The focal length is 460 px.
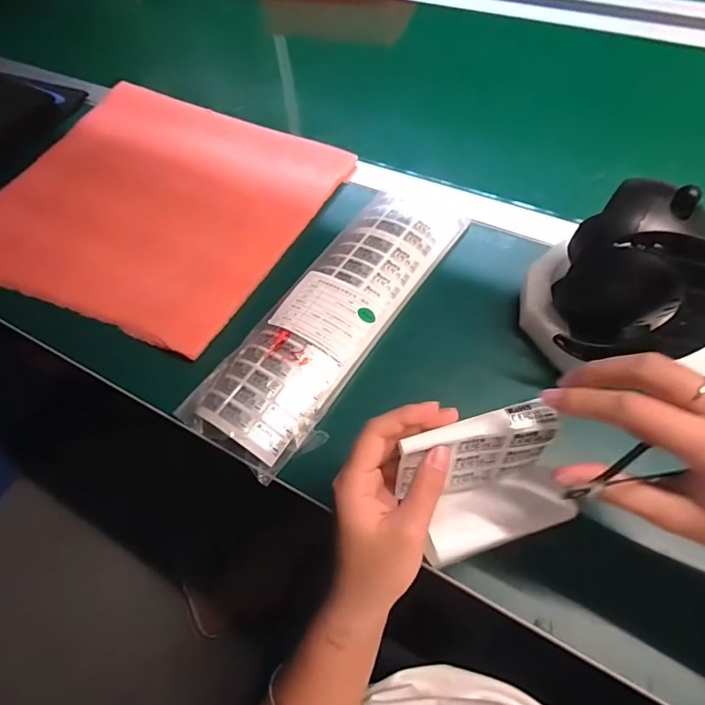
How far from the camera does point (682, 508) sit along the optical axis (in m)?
0.219

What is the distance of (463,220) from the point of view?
49.8cm

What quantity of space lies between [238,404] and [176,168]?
364 mm

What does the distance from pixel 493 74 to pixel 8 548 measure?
5.186ft

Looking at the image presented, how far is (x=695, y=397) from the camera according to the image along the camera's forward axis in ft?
0.706

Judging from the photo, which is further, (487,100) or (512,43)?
(487,100)

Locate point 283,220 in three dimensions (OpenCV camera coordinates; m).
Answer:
(-0.082, -0.158, 0.542)

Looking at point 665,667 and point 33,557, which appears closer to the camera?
point 665,667

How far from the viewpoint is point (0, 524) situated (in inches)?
45.55

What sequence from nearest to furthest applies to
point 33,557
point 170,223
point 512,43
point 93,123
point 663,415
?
point 663,415
point 170,223
point 93,123
point 512,43
point 33,557

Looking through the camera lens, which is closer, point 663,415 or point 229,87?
point 663,415

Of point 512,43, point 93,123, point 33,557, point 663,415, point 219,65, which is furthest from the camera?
point 33,557

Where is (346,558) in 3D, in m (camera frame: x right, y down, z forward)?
(-0.004, 0.125, 0.276)

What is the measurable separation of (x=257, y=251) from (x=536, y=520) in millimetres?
391

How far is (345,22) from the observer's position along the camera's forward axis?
0.954m

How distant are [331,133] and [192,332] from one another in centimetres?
89.7

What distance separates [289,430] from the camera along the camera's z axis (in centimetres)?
39.9

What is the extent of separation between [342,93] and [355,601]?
112.3cm

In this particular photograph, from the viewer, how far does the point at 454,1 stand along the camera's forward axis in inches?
32.42

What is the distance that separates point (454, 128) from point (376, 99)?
207 millimetres

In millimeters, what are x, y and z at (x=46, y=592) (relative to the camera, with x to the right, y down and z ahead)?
(-841, 661, 1254)

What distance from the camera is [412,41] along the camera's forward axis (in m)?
0.918

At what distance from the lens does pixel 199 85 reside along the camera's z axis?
110.9 cm
